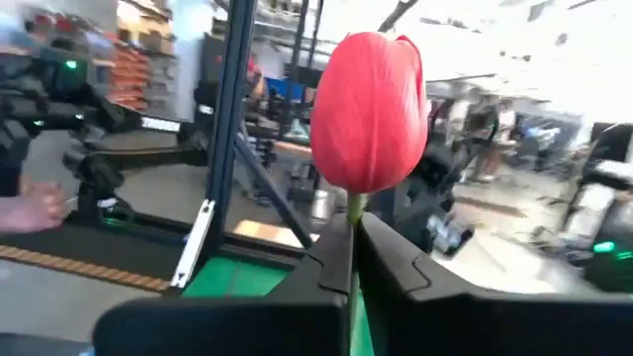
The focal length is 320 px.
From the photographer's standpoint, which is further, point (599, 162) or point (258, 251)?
point (599, 162)

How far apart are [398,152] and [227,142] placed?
19.34 inches

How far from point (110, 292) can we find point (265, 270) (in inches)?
9.77

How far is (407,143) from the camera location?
9.1 cm

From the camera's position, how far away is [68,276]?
478mm

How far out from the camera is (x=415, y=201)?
41.3cm

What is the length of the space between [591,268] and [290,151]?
309.6 cm

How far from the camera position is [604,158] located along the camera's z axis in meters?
3.15

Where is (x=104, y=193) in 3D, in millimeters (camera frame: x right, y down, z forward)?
(-403, 33, 607)

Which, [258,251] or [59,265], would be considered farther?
[258,251]

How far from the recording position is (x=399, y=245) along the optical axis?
7.9 centimetres

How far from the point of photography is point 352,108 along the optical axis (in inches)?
3.51

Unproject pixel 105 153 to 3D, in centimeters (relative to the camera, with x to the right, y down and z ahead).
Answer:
(-39.1, -4.1, 59.2)

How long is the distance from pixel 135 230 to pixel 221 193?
8.01 inches

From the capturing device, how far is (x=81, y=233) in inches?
23.30

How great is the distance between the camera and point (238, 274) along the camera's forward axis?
571mm

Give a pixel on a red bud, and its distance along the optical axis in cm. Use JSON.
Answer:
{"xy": [369, 109], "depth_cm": 8.8}

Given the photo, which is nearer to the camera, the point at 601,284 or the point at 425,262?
the point at 425,262
